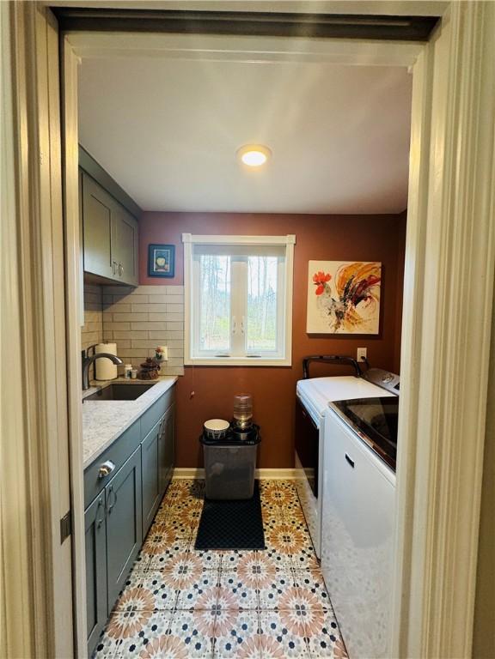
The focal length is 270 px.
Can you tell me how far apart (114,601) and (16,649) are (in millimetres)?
1030

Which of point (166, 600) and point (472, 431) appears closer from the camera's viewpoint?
point (472, 431)

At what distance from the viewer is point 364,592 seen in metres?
0.94

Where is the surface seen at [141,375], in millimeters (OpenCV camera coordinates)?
(-854, 370, 2180)

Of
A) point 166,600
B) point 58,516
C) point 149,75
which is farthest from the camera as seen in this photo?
point 166,600

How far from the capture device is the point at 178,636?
1.21 metres

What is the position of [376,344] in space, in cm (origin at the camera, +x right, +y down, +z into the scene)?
(112, 13, 235)

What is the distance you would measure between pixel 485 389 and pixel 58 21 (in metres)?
1.08

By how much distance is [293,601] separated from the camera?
1363 mm

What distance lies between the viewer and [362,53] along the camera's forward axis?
0.56 meters

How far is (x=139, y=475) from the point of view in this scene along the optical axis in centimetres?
151

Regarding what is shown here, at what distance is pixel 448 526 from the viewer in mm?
480

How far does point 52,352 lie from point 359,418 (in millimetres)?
1106

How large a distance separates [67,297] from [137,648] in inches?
61.6

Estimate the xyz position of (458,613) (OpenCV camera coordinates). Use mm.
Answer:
(379, 512, 487)

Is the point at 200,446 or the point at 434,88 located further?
the point at 200,446

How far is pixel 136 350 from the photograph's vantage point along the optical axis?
231 cm

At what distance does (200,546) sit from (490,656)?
1586mm

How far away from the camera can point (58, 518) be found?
549mm

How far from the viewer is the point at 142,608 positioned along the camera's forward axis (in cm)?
132

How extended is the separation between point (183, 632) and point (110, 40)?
6.82 feet

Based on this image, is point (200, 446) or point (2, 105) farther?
point (200, 446)

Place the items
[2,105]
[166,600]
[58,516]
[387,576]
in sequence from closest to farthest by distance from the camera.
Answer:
[2,105]
[58,516]
[387,576]
[166,600]
